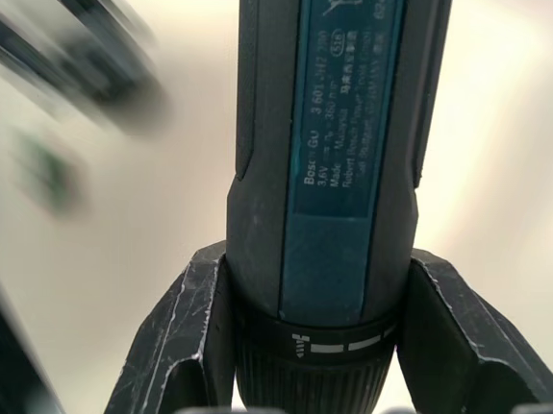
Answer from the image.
lens-to-screwdriver barrel at pixel (334, 126) distance: 5.9 centimetres
true distance the spot at pixel (371, 337) to the spot at pixel (354, 163): 3.5 centimetres
real distance the spot at pixel (302, 211) to the screwdriver barrel at pixel (334, 126): 1.5 centimetres
sensor-to-spot at pixel (257, 312) distance: 7.2 centimetres
range to the spot at pixel (354, 163): 6.0 centimetres
